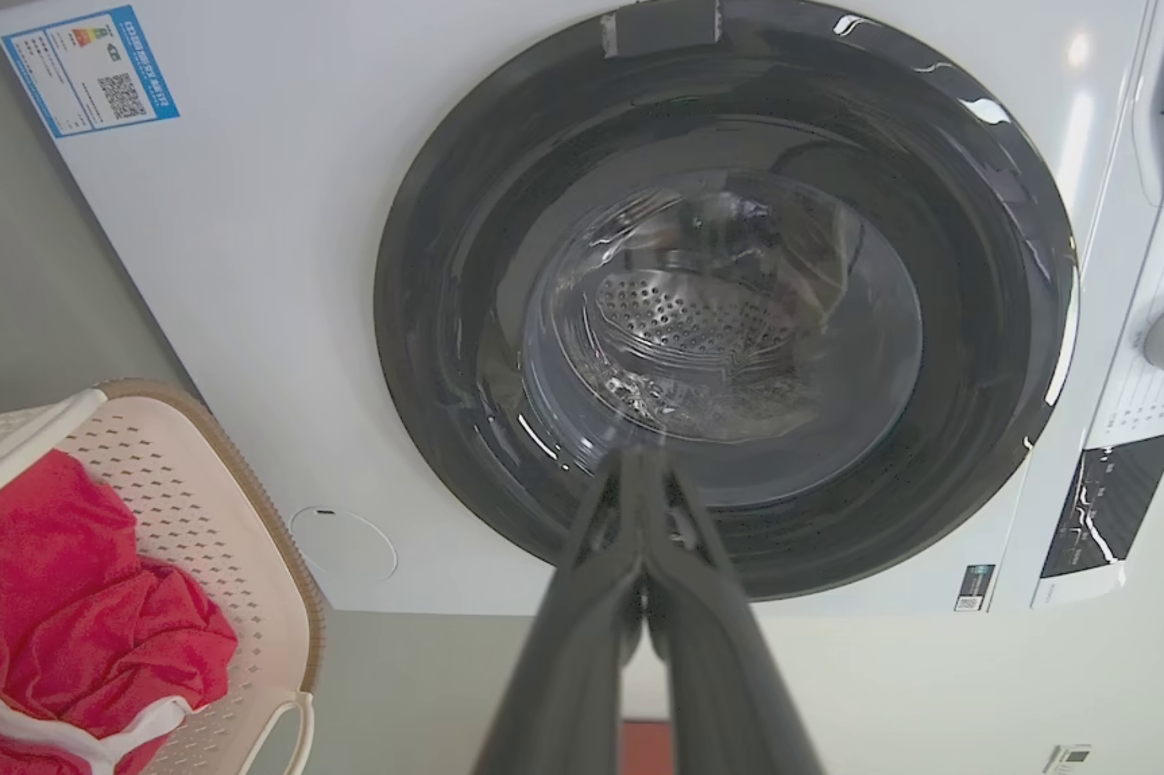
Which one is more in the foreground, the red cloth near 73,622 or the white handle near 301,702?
Looks like the red cloth.

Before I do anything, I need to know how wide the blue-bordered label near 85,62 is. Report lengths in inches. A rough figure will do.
I'd say 3 in.

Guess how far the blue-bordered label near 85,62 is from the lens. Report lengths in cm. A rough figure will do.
I'd say 49 cm.

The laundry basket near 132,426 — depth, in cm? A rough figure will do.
The laundry basket near 132,426 sits about 47 cm away.

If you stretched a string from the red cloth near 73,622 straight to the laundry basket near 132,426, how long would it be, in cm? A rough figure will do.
I'd say 15 cm.

